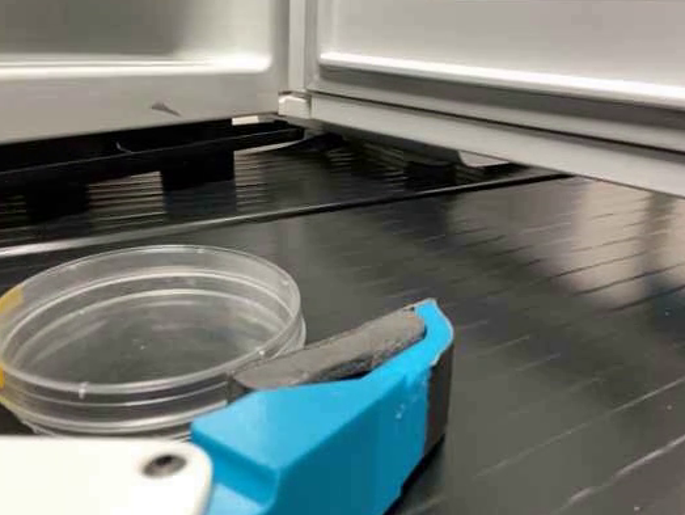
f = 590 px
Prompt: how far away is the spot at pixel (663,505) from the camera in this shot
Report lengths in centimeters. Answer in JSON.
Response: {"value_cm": 14.8}

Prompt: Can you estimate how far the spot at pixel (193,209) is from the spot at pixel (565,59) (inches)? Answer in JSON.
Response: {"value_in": 8.7}

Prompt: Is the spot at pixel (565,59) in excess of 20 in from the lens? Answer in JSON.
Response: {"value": false}

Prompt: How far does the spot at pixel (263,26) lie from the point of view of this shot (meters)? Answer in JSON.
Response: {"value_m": 0.456}

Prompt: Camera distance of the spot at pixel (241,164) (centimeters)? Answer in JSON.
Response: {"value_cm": 45.1}

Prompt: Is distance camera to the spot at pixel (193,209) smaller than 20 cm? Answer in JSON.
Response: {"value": false}

